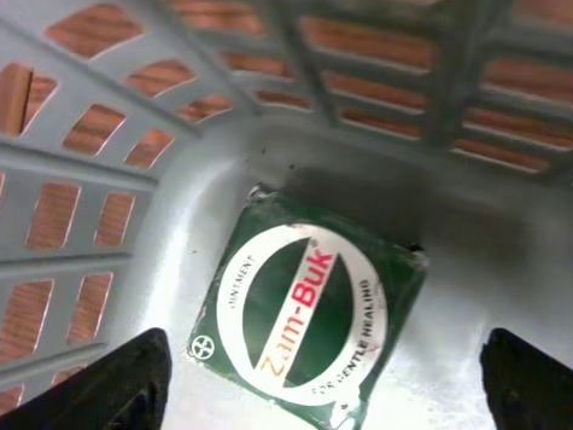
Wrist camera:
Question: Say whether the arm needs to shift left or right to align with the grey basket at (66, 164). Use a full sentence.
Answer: Relative to the gripper, the grey basket at (66, 164) is on the left.

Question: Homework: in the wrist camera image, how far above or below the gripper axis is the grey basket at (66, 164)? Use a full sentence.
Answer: In the wrist view, the vertical jog that puts the tool tip in line with the grey basket at (66, 164) is 3.4 centimeters up.

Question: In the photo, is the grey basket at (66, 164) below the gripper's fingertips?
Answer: No.

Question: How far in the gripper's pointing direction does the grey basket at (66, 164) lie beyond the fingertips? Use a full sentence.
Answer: The forward distance from the fingertips along the gripper's pointing direction to the grey basket at (66, 164) is 3.9 centimeters.

